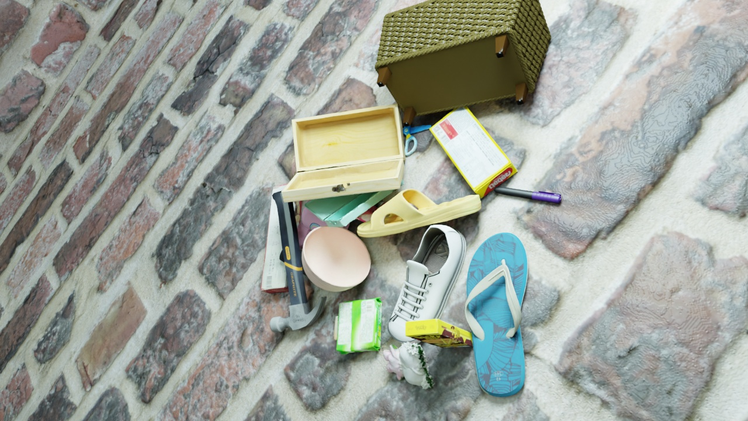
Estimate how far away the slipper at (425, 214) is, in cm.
108.6
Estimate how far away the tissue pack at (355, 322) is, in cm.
110.4
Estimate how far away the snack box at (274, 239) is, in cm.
131.1
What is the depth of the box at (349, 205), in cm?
116.5
